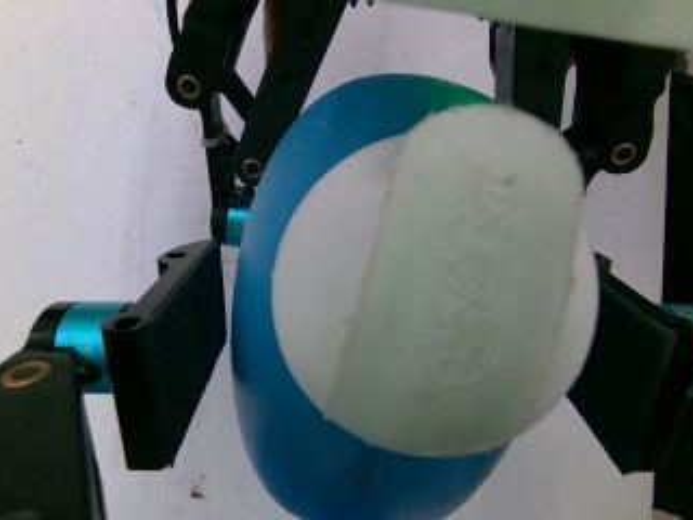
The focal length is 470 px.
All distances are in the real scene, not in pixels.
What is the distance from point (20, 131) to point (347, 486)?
0.973 feet

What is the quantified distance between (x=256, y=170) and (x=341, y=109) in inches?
2.34

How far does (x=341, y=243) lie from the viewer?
6.1 centimetres

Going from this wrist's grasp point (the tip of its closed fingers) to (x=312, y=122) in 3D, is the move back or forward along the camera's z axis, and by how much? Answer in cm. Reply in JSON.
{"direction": "back", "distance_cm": 3.6}

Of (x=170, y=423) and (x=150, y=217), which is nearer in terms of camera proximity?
(x=170, y=423)

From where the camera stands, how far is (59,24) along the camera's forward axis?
0.275m

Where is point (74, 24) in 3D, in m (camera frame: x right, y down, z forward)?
(-0.163, -0.141, 0.275)

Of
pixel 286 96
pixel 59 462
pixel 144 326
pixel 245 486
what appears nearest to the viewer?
pixel 59 462

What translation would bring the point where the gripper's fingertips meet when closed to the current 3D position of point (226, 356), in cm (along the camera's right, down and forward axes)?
(-7.5, 4.7, 15.2)

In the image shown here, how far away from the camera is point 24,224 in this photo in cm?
26.9

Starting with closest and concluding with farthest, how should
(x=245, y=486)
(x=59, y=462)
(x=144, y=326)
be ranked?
1. (x=59, y=462)
2. (x=144, y=326)
3. (x=245, y=486)

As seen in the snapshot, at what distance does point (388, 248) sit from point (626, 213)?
0.896 ft

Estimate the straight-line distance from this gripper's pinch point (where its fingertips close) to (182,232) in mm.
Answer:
189

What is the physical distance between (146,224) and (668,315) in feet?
0.849

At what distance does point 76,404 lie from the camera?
60 mm

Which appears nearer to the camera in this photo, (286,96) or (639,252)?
(286,96)

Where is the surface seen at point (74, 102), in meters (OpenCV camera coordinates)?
(-0.161, -0.093, 0.273)

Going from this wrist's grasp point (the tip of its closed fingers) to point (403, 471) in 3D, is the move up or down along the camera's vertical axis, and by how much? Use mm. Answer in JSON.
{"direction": "down", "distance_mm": 26}

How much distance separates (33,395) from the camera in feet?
0.200

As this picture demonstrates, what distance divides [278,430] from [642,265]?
26.8 cm

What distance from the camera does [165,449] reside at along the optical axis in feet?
0.256

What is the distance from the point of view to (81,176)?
10.67 inches

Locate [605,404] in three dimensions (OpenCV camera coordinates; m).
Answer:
(0.046, 0.026, 0.084)

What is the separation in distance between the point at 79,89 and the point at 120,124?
0.033m

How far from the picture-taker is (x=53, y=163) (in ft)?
0.889

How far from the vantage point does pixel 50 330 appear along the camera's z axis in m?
0.079

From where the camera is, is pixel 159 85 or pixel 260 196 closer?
pixel 260 196
